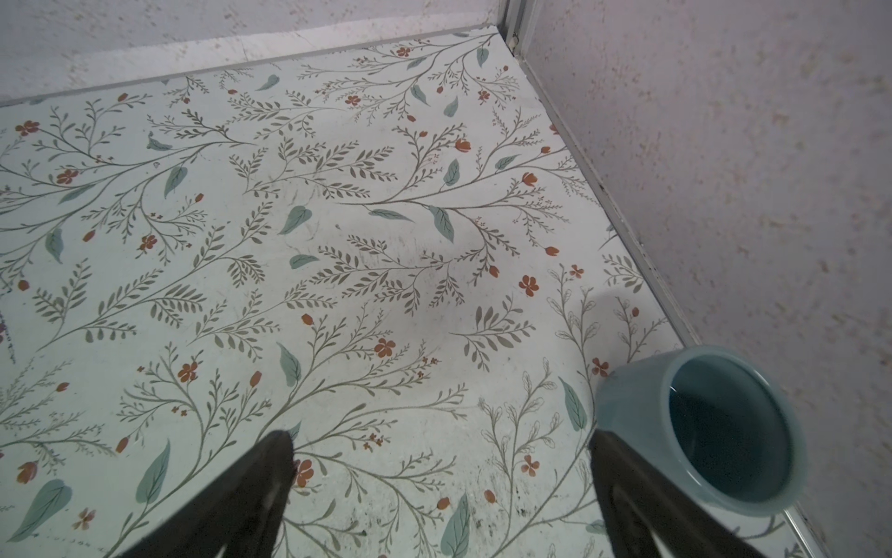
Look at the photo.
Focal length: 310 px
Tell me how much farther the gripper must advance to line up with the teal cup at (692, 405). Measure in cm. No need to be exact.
About 10 cm.
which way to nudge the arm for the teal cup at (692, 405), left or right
Right, judging by the image.
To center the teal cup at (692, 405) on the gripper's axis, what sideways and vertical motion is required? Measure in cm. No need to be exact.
Move 18 cm to the right and 9 cm down.
